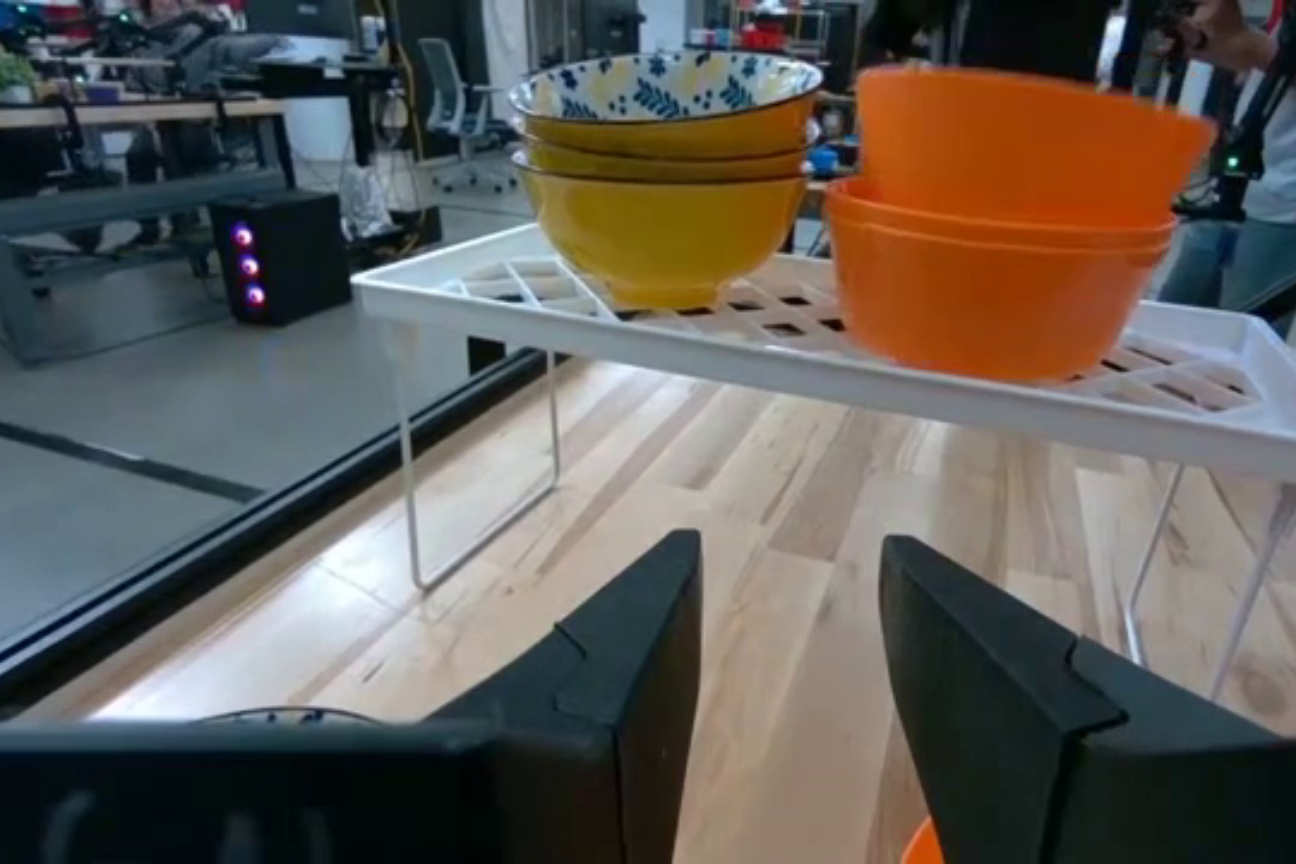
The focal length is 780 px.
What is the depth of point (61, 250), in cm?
325.8
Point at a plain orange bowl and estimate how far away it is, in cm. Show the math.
Pixel: (994, 145)
Endpoints: (862, 131), (1194, 166)
Size in pixels = √((1194 − 862)² + (166 − 131)²) = 334 px
Actual size ≈ 10.2 cm
Distance from the camera = focal length × actual size / size in pixels = 780 × 10.2 / 334 = 23.8 cm
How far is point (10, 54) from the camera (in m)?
2.21
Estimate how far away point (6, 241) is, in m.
2.73
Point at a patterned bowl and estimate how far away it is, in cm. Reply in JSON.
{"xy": [550, 157], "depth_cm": 27.7}
